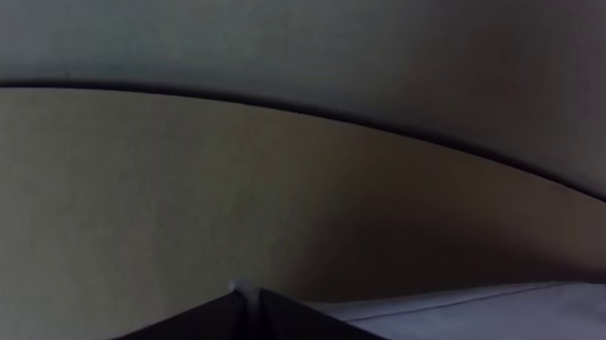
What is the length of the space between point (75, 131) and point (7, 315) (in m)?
0.128

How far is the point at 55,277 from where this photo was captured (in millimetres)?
153

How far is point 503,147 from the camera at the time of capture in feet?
0.843

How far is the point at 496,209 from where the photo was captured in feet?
0.811

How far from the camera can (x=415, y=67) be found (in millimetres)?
200

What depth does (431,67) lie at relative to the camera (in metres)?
0.198

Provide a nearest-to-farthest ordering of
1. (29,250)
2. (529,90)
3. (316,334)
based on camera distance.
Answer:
(316,334), (29,250), (529,90)

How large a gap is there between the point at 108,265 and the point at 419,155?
0.218m

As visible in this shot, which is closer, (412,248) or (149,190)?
(149,190)

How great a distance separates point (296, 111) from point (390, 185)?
0.274ft

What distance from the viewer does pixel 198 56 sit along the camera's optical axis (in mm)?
204

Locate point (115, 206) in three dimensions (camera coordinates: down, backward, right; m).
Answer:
(0.019, -0.180, -0.108)

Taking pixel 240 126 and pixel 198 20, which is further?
pixel 240 126

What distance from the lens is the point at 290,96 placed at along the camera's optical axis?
0.766ft

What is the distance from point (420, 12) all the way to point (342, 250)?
143 mm

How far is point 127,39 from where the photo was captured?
18.7 centimetres

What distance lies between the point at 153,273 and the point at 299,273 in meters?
0.082

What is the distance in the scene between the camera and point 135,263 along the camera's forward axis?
0.169 meters

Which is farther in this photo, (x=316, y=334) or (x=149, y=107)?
(x=149, y=107)

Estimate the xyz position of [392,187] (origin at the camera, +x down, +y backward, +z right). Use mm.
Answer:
(11, -229, 61)

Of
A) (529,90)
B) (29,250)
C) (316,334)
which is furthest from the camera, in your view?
(529,90)

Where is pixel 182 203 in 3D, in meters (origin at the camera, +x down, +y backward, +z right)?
(0.018, -0.190, -0.069)

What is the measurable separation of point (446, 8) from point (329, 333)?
0.169 meters
